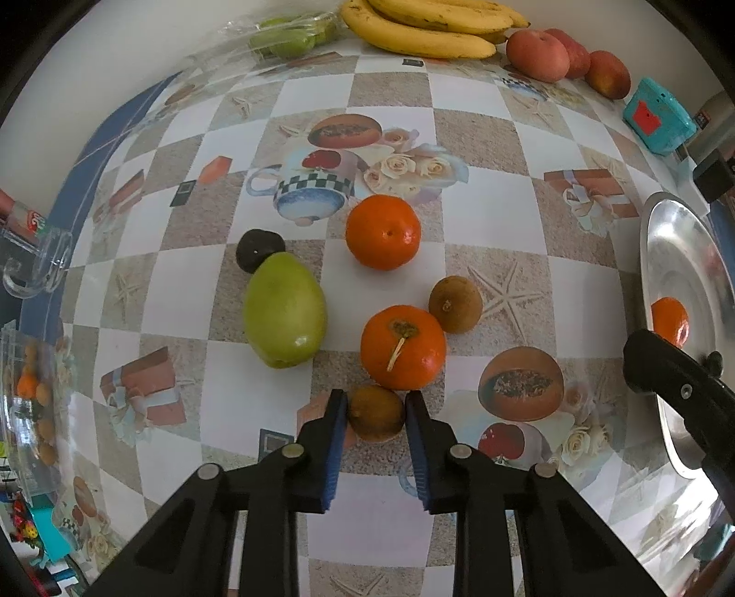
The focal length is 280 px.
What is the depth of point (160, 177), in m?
0.180
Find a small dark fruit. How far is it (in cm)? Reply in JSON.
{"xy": [260, 250], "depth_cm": 13.6}
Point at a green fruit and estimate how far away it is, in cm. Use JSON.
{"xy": [285, 312], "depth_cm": 11.2}
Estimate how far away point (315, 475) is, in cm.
7.3
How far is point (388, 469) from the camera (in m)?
0.128
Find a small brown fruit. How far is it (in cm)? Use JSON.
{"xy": [377, 413], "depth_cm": 11.5}
